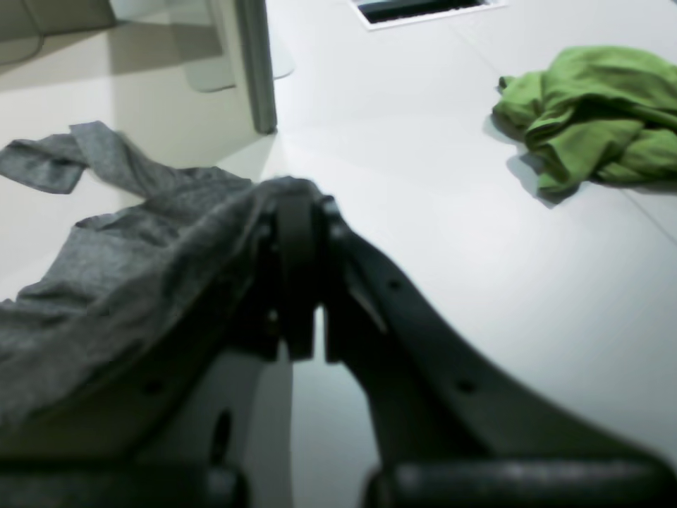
### The crumpled green cloth located at x=622, y=117 is how far from the point at x=651, y=317? Answer in inches. Tell me briefly.
About 8.2 in apart.

### With the point at x=537, y=257 as zero, what's the depth of the crumpled green cloth located at x=622, y=117? Answer in inches. Tell me briefly.
It's 2.2 in deeper.

### In three-dimensional space, how far apart are the point at x=11, y=160 and the point at x=537, y=257? Answer in inches. Tell me briefly.
~20.9 in

### So how far away from us is the point at x=11, y=160 in this picture? Answer in inches. Tell me briefly.
Its depth is about 15.2 in.

### Is the distance from the camera to the point at x=579, y=53 greater than the distance to the point at x=126, y=39?
No

